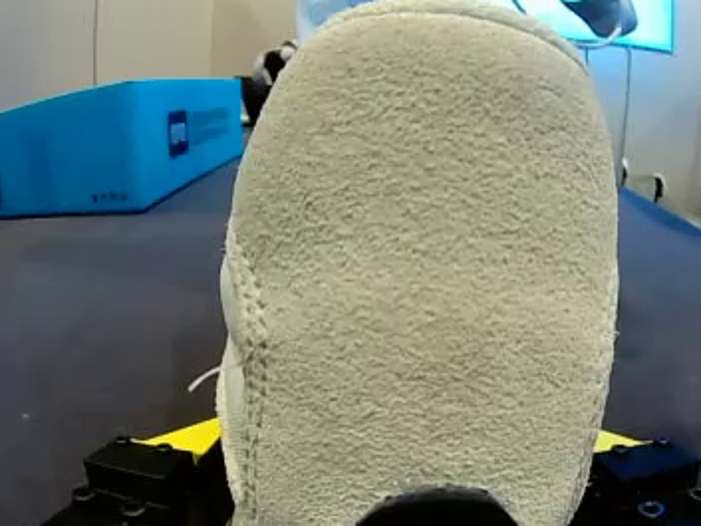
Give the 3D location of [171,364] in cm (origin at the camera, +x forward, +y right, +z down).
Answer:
(18.1, -8.5, 4.7)

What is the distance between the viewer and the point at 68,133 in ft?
1.23

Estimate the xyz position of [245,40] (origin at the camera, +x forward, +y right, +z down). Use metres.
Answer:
(2.348, -0.700, -1.399)

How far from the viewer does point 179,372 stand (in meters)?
0.18

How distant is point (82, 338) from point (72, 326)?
1.9cm

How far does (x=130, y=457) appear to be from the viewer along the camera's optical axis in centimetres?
6.7

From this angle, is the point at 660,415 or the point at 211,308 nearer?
the point at 660,415

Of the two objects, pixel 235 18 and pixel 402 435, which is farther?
pixel 235 18

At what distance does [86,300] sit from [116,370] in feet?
0.29

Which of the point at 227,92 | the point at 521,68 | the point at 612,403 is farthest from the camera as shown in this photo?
the point at 227,92

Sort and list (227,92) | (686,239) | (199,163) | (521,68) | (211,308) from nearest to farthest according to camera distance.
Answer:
1. (521,68)
2. (211,308)
3. (686,239)
4. (199,163)
5. (227,92)

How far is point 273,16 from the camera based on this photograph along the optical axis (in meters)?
2.25

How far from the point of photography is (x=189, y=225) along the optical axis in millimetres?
369

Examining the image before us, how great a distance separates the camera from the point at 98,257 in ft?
0.99

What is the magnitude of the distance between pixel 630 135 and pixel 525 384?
237.4 centimetres

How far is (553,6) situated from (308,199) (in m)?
1.98

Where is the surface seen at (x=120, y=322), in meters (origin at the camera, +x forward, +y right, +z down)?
(0.213, -0.132, 0.034)

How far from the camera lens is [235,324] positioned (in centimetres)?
6.0

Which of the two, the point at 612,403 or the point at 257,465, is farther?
the point at 612,403

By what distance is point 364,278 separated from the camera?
5.5cm

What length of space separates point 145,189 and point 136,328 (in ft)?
0.85

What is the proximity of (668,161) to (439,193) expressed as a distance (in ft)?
8.35

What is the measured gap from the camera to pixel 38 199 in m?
0.41
